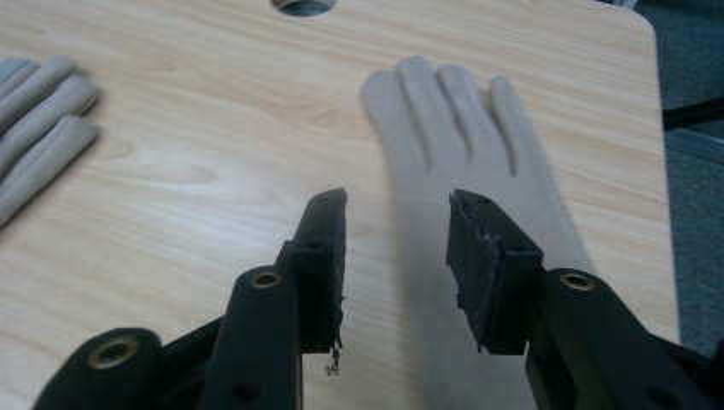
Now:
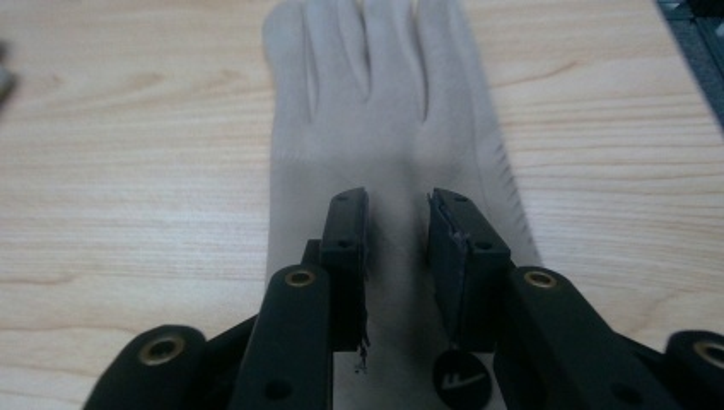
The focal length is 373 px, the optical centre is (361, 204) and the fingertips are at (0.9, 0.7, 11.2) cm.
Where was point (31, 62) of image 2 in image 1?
[117, 119]
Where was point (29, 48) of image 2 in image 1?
[120, 104]
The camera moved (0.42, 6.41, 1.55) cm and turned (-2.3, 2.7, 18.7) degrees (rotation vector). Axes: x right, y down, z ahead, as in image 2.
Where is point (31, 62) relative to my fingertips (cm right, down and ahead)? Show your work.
Same point in image 1: (117, 119)
Lens distortion: small
With the camera's turn undone = (117, 119) rotated by (2.3, -2.7, -18.7) degrees = (72, 190)
Parallax in y = 190 − 62 = 128 px
Pixels from centre = 190 − 204 = -14 px
Depth = (focal length × move down − pixels from centre × move ahead) / parallax = (373 × 6.41 − (-14) × 1.55) / 128 = (2390.93 − (-21.7)) / 128 = 2412.63 / 128 = 18.8 cm
Right of the camera ≈ -16.8 cm
Down from the camera ≈ -7.2 cm
Offset = (right, down, depth) − fingertips = (-16.8, -7.2, 18.8) − (0.9, 0.7, 11.2) = (-17.7, -7.9, 7.6) cm
Would closing now pinch that exact spot? no
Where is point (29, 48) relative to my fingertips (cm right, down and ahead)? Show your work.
Same point in image 1: (120, 104)
Lens distortion: small
With the camera's turn undone = (120, 104) rotated by (2.3, -2.7, -18.7) degrees = (70, 174)
Parallax in y = 174 − 48 = 126 px
Pixels from centre = 174 − 204 = -30 px
Depth = (focal length × move down − pixels from centre × move ahead) / parallax = (373 × 6.41 − (-30) × 1.55) / 126 = (2390.93 − (-46.5)) / 126 = 2437.43 / 126 = 19.3 cm
Right of the camera ≈ -17.3 cm
Down from the camera ≈ -8.2 cm
Offset = (right, down, depth) − fingertips = (-17.3, -8.2, 19.3) − (0.9, 0.7, 11.2) = (-18.2, -8.9, 8.1) cm
Would closing now pinch that exact spot? no
